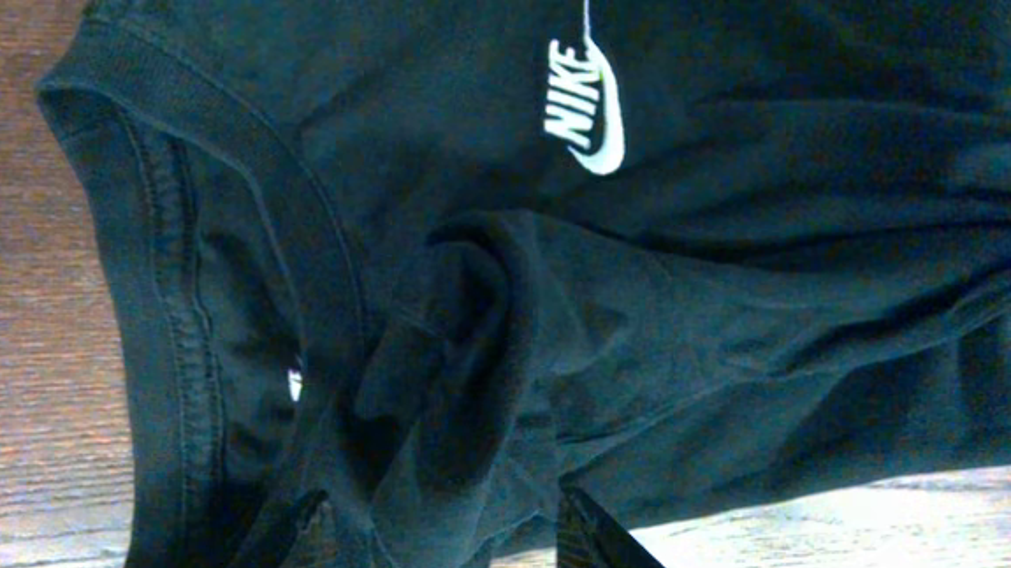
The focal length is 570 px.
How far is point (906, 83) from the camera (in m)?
0.177
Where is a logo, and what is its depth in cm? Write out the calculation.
Pixel: (582, 95)
Edge pixels: (546, 93), (616, 85)
Span in the image = sqrt((616 - 546)^2 + (93 - 85)^2) = 70 px
Actual span ≈ 2.1 cm
Depth = focal length * actual span / span in the image = 570 * 2.1 / 70 = 17.1 cm
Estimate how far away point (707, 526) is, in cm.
18.1
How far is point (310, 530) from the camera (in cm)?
8.0
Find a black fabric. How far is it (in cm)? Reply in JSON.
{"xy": [691, 331], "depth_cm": 16.9}
